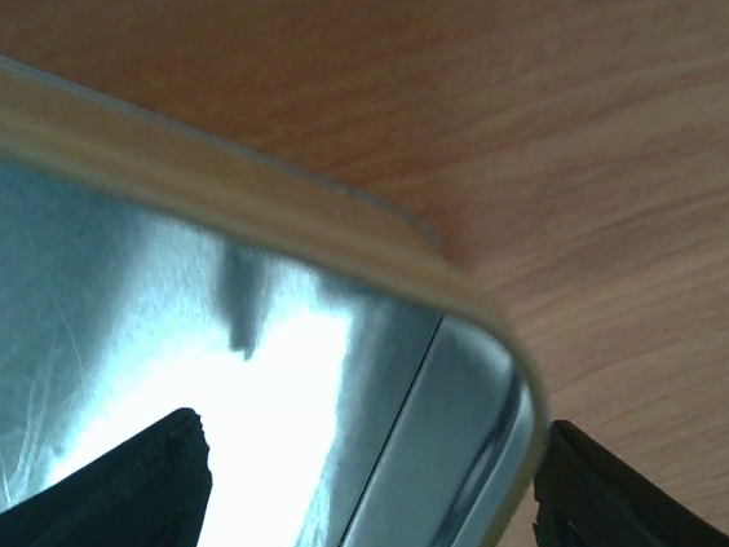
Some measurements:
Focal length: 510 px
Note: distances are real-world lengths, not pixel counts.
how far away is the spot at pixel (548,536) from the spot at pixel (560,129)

Roughly 8.0 cm

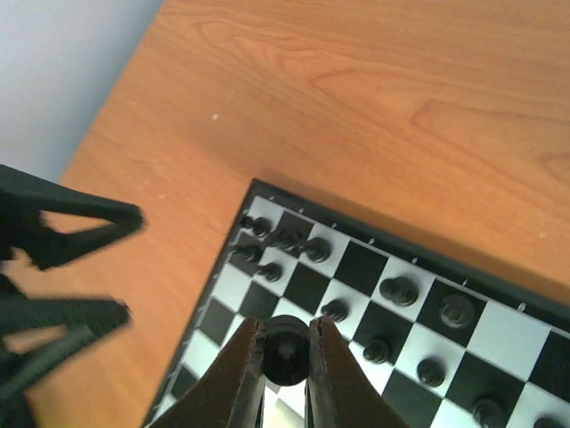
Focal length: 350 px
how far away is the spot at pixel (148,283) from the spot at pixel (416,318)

Roughly 27.6 cm

